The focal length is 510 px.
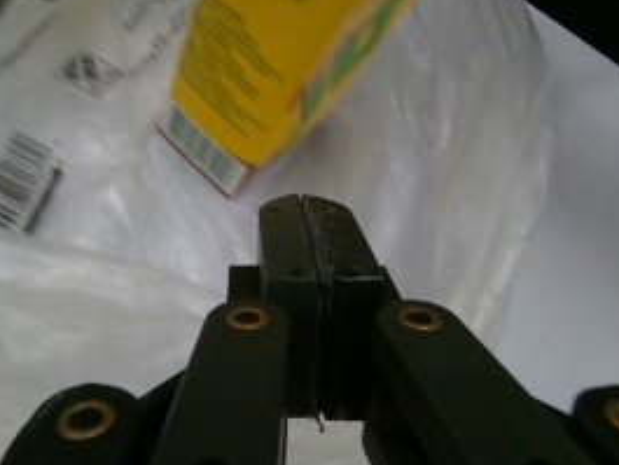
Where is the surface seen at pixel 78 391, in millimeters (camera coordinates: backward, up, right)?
(-61, -20, -29)

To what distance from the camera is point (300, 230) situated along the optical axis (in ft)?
0.326

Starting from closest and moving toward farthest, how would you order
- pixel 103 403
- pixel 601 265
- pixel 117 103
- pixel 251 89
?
1. pixel 103 403
2. pixel 251 89
3. pixel 117 103
4. pixel 601 265

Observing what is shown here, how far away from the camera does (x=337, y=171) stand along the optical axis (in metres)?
0.219

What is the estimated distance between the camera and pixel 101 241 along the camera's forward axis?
0.162 metres

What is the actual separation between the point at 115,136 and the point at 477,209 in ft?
0.542

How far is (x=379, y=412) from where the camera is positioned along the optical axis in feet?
0.259

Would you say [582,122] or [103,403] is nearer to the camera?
[103,403]

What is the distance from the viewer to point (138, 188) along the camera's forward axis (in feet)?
0.577

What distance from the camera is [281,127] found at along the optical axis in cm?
15.6

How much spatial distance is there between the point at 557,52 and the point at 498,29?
46 millimetres

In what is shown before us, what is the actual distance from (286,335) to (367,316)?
1.7 centimetres

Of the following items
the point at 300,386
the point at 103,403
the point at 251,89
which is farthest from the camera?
the point at 251,89

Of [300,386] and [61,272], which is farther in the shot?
[61,272]

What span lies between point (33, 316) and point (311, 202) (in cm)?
9.5

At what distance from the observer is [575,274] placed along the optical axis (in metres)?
0.255

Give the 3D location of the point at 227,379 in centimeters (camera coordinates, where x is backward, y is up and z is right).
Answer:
(-6.2, -1.8, -1.0)

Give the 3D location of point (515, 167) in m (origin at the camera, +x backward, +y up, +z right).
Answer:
(-0.270, 0.033, 0.103)

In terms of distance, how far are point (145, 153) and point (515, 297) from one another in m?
0.168

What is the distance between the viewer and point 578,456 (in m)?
0.053

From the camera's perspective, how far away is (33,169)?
0.530 feet

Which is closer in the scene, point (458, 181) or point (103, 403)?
point (103, 403)
